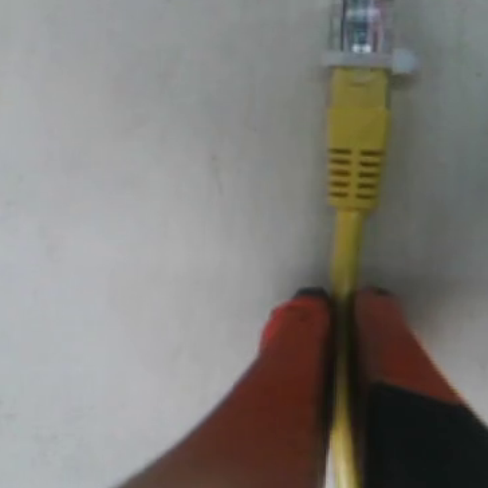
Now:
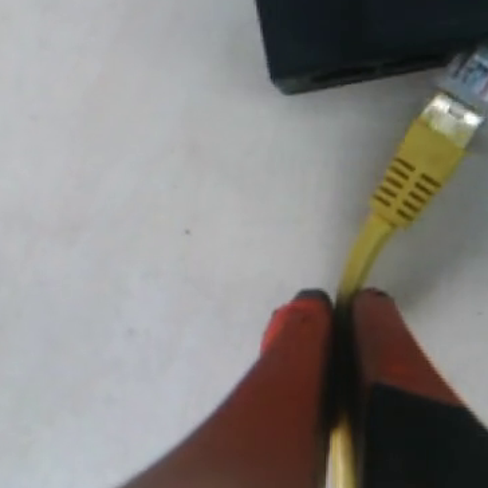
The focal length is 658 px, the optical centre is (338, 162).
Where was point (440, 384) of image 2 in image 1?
on the gripper
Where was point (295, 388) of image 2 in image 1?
on the gripper
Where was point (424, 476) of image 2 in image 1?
on the gripper
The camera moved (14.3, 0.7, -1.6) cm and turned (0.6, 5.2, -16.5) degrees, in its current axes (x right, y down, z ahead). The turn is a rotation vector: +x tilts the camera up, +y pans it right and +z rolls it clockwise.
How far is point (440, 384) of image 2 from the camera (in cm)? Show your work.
Same point in image 1: it moves with the camera, so can't triangulate
Depth ~ 8.5 cm
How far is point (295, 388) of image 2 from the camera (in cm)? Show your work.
Same point in image 1: it moves with the camera, so can't triangulate
Depth ~ 8.2 cm
